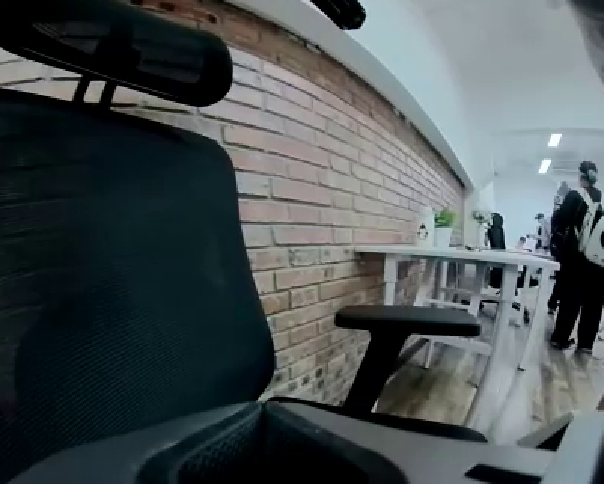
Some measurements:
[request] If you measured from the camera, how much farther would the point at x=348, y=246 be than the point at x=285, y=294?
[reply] about 9 inches
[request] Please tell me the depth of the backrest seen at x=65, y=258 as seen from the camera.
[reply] about 6 inches
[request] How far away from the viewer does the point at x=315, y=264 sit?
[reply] about 28 inches
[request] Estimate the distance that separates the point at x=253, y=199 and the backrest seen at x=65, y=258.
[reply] about 17 inches
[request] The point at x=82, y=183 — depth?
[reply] about 8 inches
